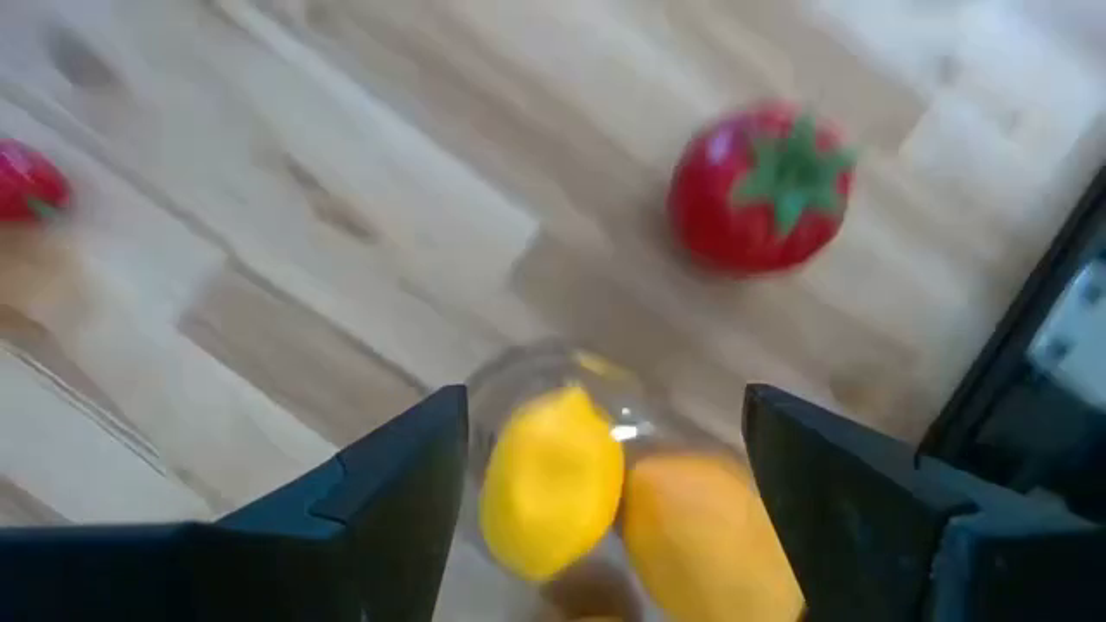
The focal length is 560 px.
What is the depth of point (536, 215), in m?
0.254
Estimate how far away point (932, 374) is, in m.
0.263
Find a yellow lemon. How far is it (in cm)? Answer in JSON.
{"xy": [550, 493], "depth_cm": 19.7}
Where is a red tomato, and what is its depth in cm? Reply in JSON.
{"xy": [762, 178], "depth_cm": 20.1}
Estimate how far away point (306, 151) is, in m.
0.247
